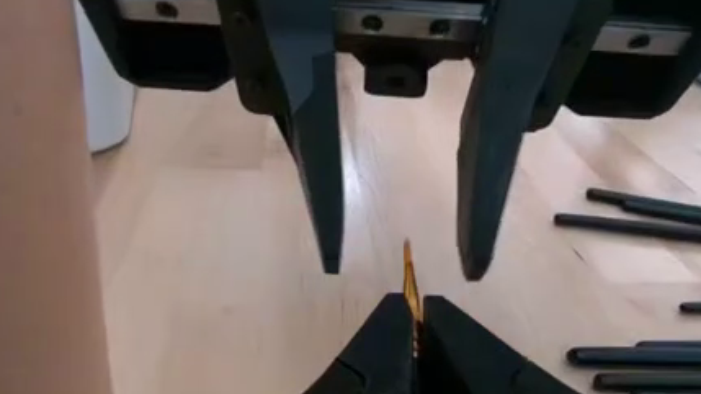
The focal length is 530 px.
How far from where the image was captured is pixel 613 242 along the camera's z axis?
228mm

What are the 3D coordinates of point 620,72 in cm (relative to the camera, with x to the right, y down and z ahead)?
(8.8, -4.0, 17.1)

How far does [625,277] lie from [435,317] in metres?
0.15

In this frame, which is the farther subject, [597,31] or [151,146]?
[151,146]

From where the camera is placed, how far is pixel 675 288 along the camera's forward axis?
0.20 meters

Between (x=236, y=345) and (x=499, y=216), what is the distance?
8.9cm

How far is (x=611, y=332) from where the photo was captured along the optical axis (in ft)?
0.58

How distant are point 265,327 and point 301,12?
0.308ft

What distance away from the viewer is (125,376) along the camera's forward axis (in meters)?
0.14

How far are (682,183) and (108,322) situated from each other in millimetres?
292

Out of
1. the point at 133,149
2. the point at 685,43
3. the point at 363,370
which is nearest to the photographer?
the point at 363,370

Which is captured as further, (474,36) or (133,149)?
(133,149)

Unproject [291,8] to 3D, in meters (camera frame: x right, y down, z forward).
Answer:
(-0.014, -0.046, 0.132)

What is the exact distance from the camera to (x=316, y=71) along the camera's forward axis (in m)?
0.13

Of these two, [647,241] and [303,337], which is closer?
[303,337]

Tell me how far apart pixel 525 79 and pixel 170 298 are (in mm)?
127

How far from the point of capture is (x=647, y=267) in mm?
213

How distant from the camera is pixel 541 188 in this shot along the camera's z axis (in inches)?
10.51

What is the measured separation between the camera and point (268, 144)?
0.935 feet

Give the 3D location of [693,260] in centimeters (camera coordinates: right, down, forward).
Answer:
(14.8, 2.7, 22.0)

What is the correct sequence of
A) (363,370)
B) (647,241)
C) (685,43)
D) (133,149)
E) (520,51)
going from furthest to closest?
1. (133,149)
2. (647,241)
3. (685,43)
4. (520,51)
5. (363,370)

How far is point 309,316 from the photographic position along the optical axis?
0.17m

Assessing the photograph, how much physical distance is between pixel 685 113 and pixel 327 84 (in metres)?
0.38
